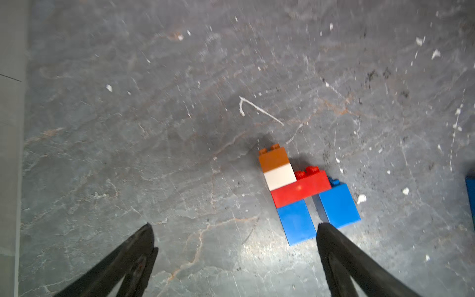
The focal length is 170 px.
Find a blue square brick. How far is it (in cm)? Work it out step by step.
Position in the image: (296, 220)
Opposite edges: (283, 227), (310, 218)
Size in pixels = √((310 − 283)² + (227 − 218)²) = 28 px
True size ≈ 3.0 cm
Depth = focal length × true size ÷ size in pixels = 170 × 3.0 ÷ 28 = 18.2 cm
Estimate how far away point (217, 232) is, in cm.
21.5
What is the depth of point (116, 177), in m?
0.236
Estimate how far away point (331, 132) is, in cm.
21.2
